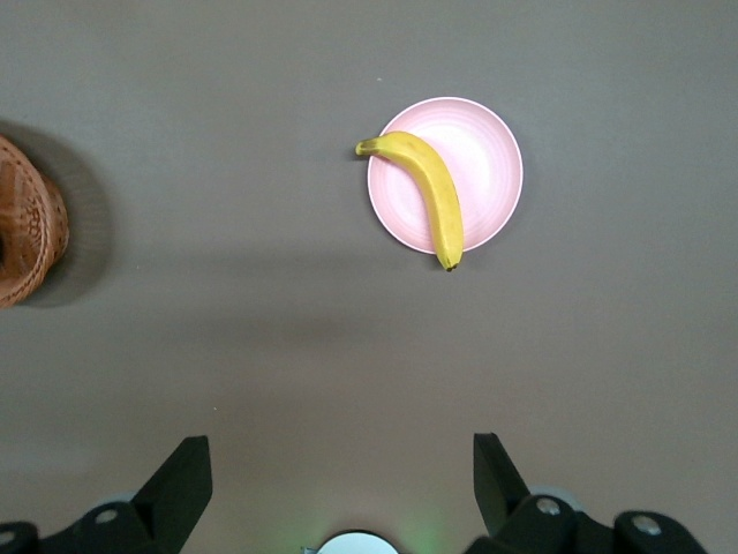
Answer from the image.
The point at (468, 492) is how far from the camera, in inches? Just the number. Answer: 26.7
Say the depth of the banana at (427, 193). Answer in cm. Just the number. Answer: 55.5
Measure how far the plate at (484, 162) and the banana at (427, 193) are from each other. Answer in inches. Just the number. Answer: 3.6
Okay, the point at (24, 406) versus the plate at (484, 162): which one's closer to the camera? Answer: plate at (484, 162)
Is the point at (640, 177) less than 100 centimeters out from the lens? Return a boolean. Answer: true
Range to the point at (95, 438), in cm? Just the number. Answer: 69.1
